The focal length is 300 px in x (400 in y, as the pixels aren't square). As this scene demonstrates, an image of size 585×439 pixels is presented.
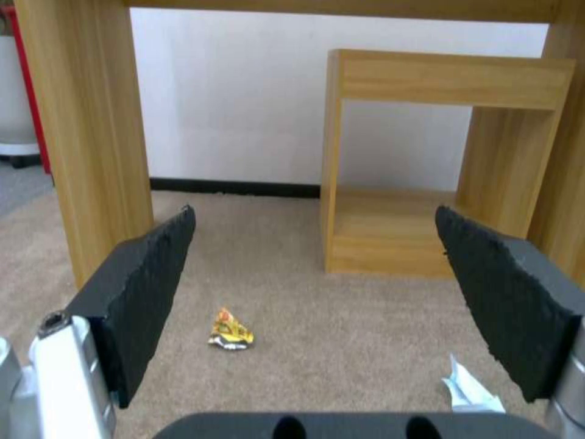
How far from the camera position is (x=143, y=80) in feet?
4.115

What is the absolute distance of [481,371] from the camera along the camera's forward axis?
24.45 inches

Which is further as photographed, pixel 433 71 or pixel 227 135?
pixel 227 135

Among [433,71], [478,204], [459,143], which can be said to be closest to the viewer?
[433,71]

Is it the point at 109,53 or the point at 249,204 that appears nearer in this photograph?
the point at 109,53

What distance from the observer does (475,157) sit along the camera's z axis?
40.65 inches

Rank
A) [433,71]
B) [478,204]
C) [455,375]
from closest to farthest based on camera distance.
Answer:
[455,375], [433,71], [478,204]

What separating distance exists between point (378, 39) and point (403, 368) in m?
0.947

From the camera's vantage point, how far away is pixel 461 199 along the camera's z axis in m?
1.105

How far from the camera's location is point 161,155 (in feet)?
4.406

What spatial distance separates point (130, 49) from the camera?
3.080 ft

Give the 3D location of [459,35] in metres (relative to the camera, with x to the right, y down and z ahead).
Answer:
(0.656, -0.536, 1.146)

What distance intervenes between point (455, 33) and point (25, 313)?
1.540m

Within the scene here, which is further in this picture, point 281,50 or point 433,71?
point 281,50

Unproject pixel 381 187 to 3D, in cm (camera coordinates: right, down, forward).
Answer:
(40.7, -10.6, 133.3)

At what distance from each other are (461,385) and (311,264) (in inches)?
18.78

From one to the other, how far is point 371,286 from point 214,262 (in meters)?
0.480

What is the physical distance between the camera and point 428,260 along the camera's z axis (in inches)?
34.10

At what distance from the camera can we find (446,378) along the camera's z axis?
0.606 metres

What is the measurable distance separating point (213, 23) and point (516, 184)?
113.1cm

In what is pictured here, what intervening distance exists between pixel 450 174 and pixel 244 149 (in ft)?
2.981

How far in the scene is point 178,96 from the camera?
1267mm

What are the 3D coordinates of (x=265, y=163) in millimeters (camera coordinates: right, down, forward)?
(-113, -187, 1332)
